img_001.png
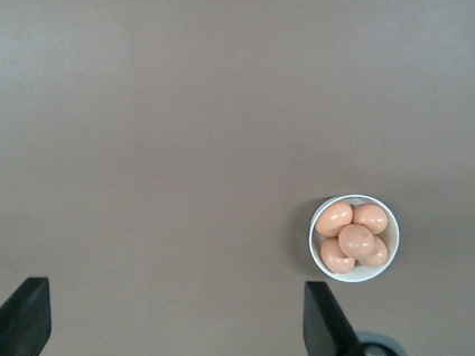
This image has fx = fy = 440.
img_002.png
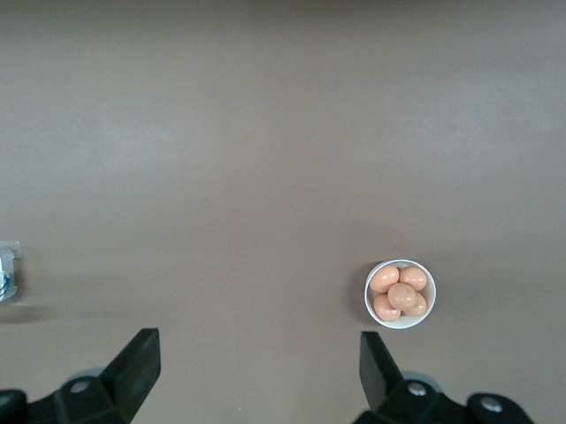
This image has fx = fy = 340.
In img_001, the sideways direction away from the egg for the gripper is left.
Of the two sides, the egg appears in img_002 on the right.
